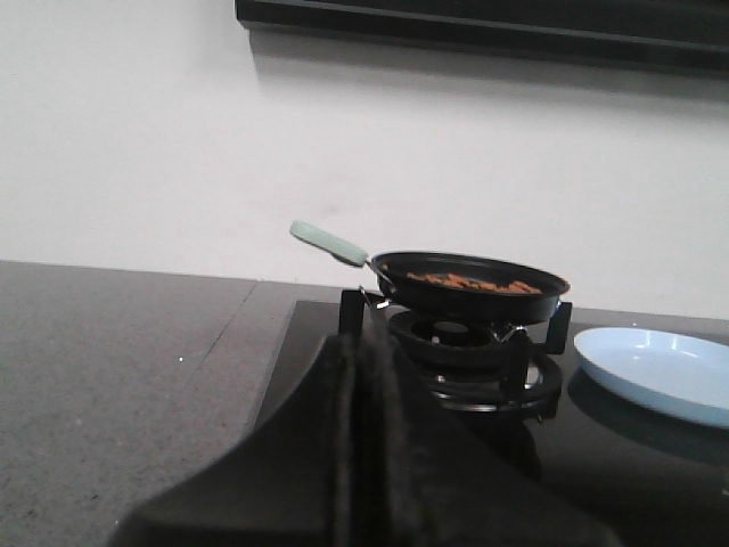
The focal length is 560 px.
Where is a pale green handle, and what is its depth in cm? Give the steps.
Position in the image: (345, 251)
Edges: (291, 224), (366, 262)
Apparent span = √((366 - 291)² + (262 - 224)²) = 84 px
True span ≈ 6.3 cm
Distance = focal length · true span / apparent span = 560 · 6.3 / 84 = 42.0 cm
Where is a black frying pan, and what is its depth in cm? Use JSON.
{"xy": [476, 304], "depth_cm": 40.0}
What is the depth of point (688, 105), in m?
0.720
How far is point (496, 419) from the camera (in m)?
0.398
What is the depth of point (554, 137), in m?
0.725
